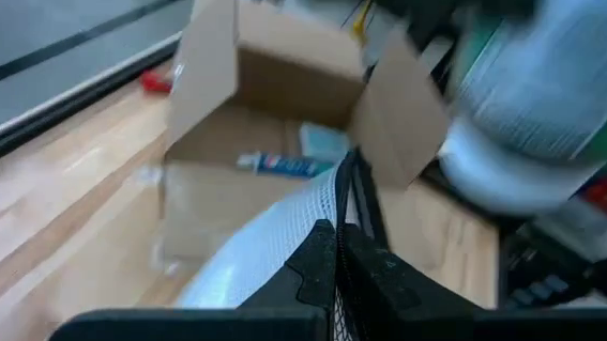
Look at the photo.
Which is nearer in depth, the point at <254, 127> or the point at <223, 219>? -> Pretty sure it's the point at <223, 219>.
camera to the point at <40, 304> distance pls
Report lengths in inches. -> About 14 inches.
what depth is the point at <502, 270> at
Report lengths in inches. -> Somewhere near 25 inches.
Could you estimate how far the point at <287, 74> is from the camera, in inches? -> 22 inches, roughly.
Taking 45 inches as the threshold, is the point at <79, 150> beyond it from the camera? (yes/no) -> No
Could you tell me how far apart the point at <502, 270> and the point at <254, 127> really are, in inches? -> About 21 inches.
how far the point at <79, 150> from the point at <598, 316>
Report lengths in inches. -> Close to 22 inches.
